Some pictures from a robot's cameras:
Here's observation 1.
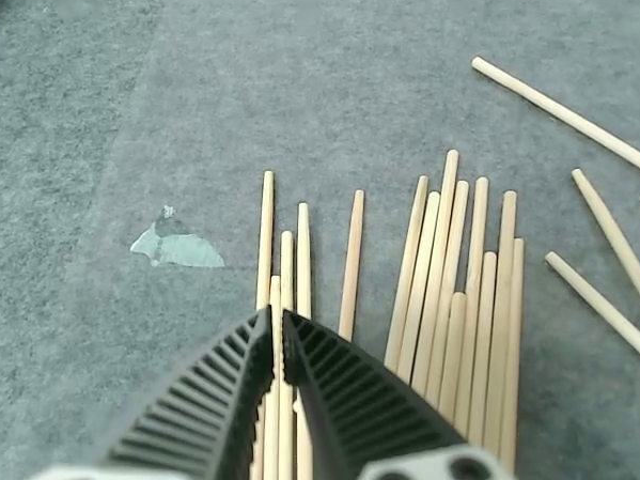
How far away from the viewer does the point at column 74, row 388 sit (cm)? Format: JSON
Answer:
{"answer_cm": 20.7}
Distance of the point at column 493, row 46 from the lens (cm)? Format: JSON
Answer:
{"answer_cm": 27.1}
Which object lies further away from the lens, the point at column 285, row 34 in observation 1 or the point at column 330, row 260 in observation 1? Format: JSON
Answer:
{"answer": "point at column 285, row 34 in observation 1"}
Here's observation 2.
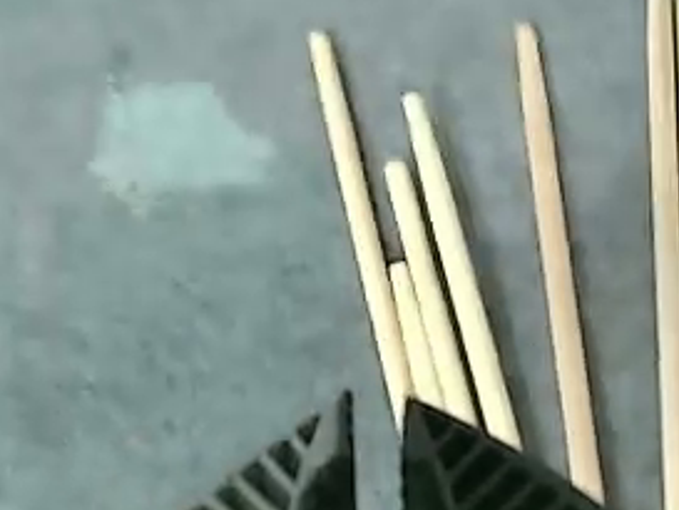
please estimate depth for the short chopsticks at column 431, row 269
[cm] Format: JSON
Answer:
{"answer_cm": 23.8}
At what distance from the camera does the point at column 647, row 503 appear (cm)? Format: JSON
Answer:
{"answer_cm": 21.5}
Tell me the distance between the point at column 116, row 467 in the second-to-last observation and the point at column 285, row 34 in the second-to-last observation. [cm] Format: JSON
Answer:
{"answer_cm": 27.2}
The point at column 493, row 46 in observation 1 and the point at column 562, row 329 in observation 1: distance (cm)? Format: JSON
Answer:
{"answer_cm": 16.2}
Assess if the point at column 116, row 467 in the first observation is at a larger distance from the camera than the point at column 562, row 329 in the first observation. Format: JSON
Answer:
{"answer": false}
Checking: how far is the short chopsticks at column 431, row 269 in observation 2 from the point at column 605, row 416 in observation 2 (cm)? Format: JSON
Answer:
{"answer_cm": 4.8}
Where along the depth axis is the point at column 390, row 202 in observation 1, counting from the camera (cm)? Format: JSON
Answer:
{"answer_cm": 23.2}
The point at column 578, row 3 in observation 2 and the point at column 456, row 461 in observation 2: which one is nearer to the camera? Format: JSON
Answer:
{"answer": "point at column 456, row 461 in observation 2"}
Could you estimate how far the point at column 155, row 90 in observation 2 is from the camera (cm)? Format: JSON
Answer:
{"answer_cm": 27.3}
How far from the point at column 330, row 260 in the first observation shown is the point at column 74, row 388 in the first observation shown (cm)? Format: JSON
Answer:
{"answer_cm": 12.4}
